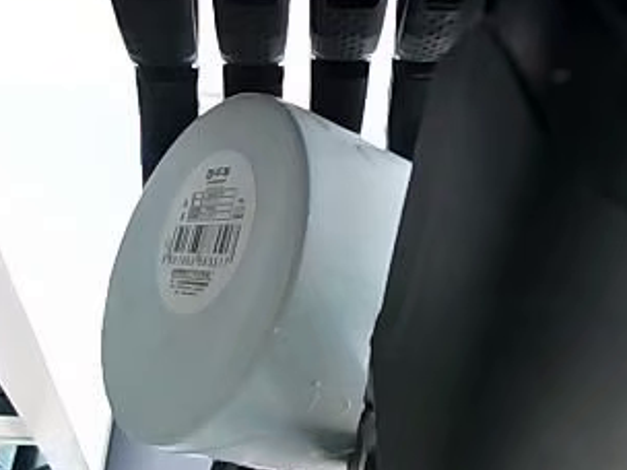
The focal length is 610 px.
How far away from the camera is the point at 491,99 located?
0.050m

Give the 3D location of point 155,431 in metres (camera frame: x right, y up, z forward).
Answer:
(-0.027, -0.033, 0.108)

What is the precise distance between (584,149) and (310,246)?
5.7cm

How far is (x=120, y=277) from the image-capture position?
5.16 inches

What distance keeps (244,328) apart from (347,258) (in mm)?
20

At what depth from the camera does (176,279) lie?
0.116 m

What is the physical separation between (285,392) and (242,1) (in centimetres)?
7.8

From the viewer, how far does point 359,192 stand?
0.339 feet

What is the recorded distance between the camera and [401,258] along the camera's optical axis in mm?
70

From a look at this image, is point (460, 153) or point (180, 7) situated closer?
point (460, 153)

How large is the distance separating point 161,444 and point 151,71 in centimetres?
8.1

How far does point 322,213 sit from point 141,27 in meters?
0.064

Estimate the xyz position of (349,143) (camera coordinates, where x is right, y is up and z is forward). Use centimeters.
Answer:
(0.7, 1.7, 10.8)

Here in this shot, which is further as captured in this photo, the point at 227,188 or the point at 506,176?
the point at 227,188

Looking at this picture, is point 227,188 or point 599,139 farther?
point 227,188

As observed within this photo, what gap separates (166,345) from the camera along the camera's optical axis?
0.112 metres

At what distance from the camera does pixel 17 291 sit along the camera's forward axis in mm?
337

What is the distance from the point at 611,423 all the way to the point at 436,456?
17 mm

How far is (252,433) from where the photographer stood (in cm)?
10.0

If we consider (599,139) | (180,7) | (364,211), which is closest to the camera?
(599,139)

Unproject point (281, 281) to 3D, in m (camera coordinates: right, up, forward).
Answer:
(-0.005, -0.007, 0.095)

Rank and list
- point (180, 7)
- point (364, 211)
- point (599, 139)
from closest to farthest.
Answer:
point (599, 139) < point (364, 211) < point (180, 7)

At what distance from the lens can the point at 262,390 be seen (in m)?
0.096
